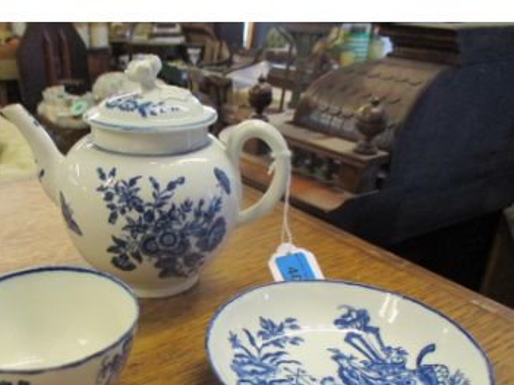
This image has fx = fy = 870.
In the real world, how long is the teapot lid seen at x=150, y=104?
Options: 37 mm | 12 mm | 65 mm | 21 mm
65 mm
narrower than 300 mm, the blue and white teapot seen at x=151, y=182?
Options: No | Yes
Yes
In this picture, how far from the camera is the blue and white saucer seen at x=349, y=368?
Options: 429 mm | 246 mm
429 mm
